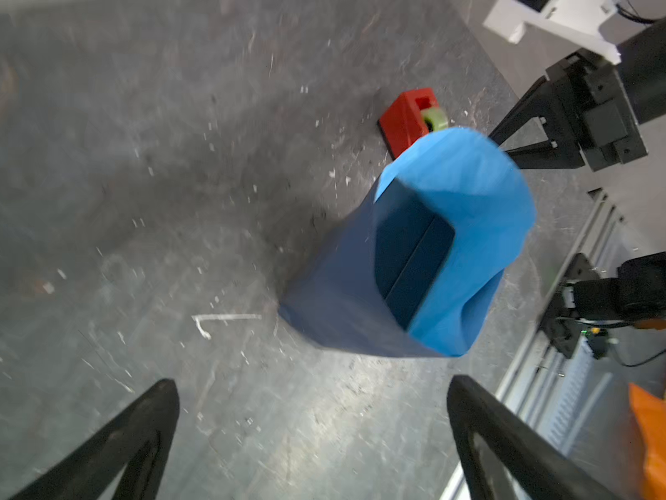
In camera coordinates, point (173,108) has a depth of 321 mm.
Point (381,396) is at a depth of 348 mm.
Taking depth into account, point (517,178) and point (43,446) are 416 mm apart.
Point (219,140) appears at a camera distance of 336 mm.
The camera is separated from point (43,446) by 218 mm.
